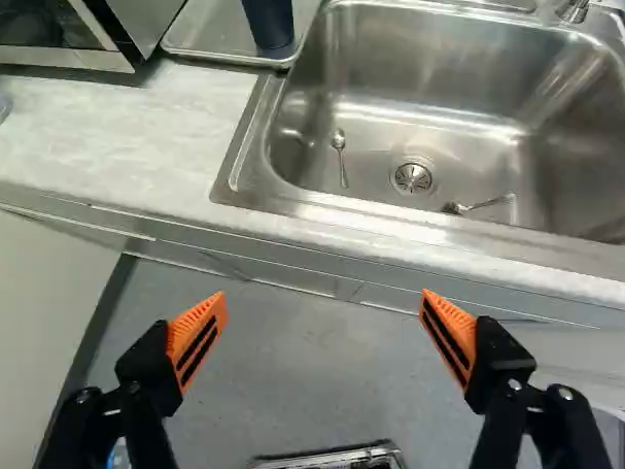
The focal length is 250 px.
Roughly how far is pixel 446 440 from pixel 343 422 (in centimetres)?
42.1

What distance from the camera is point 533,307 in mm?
362

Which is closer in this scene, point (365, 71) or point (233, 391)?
point (365, 71)

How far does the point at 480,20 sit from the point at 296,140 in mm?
400

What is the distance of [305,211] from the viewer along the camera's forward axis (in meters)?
0.318

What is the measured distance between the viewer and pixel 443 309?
14.6cm

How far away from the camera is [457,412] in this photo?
966 mm

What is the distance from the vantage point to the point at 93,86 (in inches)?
16.46

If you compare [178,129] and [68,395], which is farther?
[68,395]

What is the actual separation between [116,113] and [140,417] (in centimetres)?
46.6

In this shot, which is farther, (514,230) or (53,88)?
(53,88)

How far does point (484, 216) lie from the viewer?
0.527 metres

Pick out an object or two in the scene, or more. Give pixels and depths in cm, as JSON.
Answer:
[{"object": "drain", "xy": [412, 175], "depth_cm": 58.0}, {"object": "tray", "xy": [214, 23], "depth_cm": 45.7}, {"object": "sink", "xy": [477, 98], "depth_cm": 55.0}]

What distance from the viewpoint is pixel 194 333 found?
13.8cm

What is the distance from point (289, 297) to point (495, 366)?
1.102m

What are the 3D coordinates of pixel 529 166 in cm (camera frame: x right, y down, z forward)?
(49.4, -15.5, 53.8)

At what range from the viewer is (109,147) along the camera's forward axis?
14.69 inches

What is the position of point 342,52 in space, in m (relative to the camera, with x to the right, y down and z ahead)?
(0.064, -0.393, 0.532)
